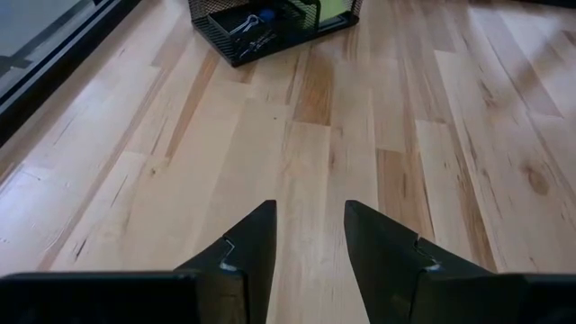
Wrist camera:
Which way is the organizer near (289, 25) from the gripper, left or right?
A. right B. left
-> B. left
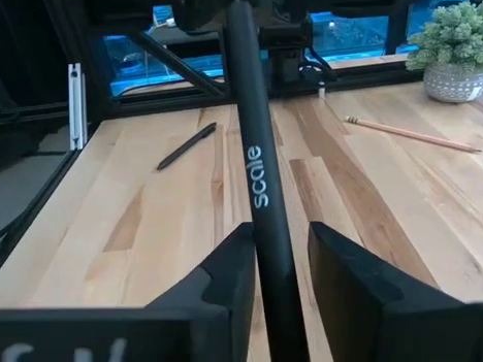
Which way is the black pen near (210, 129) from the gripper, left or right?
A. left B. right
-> A. left
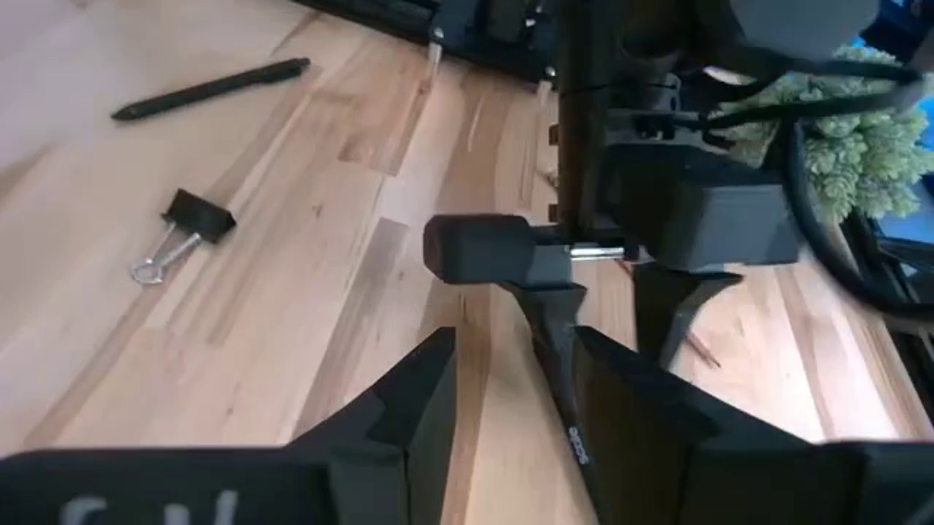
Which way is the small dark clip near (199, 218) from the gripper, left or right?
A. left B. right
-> A. left
